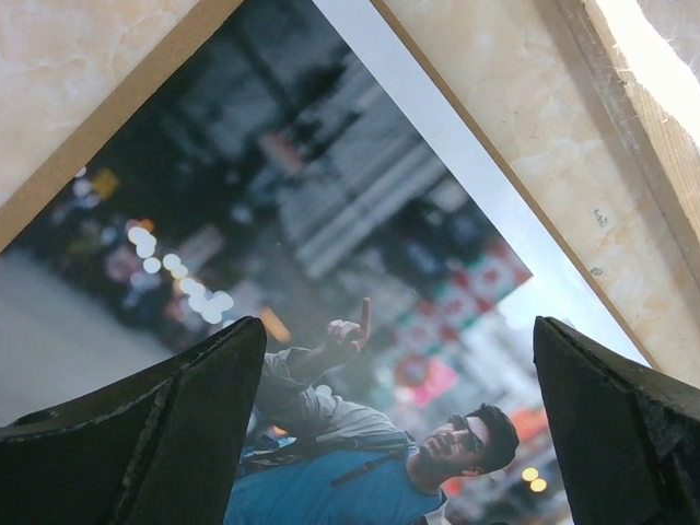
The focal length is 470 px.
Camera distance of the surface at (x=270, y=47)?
About 0.193 metres
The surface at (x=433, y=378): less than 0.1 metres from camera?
No
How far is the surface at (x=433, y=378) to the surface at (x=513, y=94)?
About 0.136 metres
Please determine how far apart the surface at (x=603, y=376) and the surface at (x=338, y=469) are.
About 0.188 metres
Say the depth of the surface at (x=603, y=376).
About 0.093 metres
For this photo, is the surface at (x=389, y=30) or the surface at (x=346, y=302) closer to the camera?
The surface at (x=389, y=30)
